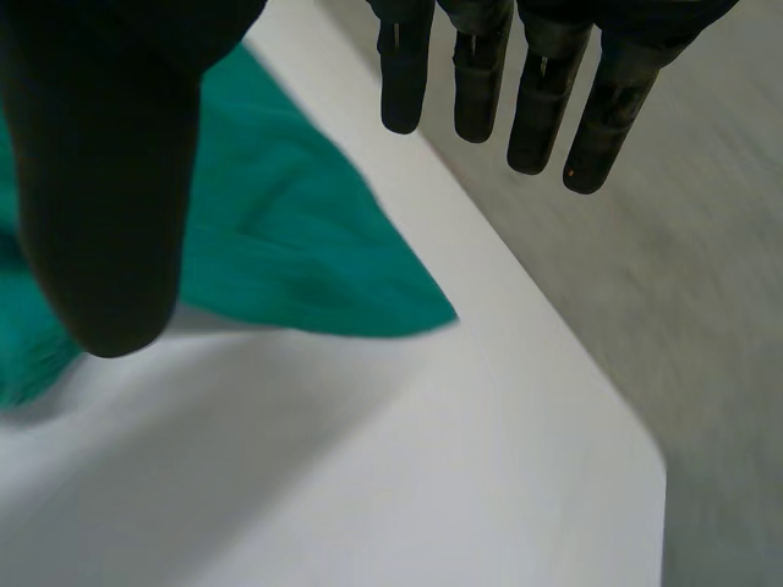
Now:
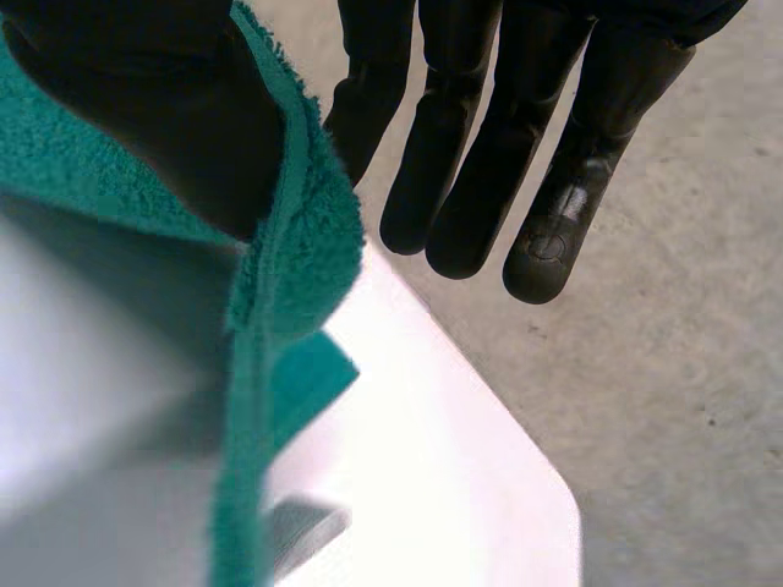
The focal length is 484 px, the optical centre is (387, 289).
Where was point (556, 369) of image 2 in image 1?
[650, 320]
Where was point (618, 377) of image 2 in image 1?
[723, 330]
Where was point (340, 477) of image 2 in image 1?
[422, 399]
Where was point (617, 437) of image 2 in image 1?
[716, 395]
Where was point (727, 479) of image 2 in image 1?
out of view
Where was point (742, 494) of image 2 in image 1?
out of view
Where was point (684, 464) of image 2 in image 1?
out of view
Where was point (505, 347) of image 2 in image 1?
[595, 295]
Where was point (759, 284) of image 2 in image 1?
out of view
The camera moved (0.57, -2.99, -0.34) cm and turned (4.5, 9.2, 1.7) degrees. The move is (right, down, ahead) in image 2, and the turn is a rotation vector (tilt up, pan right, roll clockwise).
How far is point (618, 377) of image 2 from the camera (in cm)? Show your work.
Same point in image 1: (723, 330)
Lens distortion: small
With the camera's turn undone = (723, 330) rotated by (-4.5, -9.2, -1.7) degrees = (622, 355)
Shift in y = 355 - 377 = -22 px
Pixels from centre = 355 - 289 = 66 px
Depth = (focal length × move down - pixels from centre × move ahead) / shift = (484 × (-2.99) - 66 × (-0.34)) / (-22) = (-1447.16 - (-22.44)) / (-22) = -1424.72 / (-22) = 64.8 cm
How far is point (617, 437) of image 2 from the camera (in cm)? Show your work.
Same point in image 1: (716, 395)
Lens distortion: small
With the camera's turn undone = (716, 395) rotated by (-4.5, -9.2, -1.7) degrees = (621, 416)
Shift in y = 416 - 437 = -21 px
Pixels from centre = 416 - 289 = 127 px
Depth = (focal length × move down - pixels from centre × move ahead) / shift = (484 × (-2.99) - 127 × (-0.34)) / (-21) = (-1447.16 - (-43.18)) / (-21) = -1403.98 / (-21) = 66.9 cm
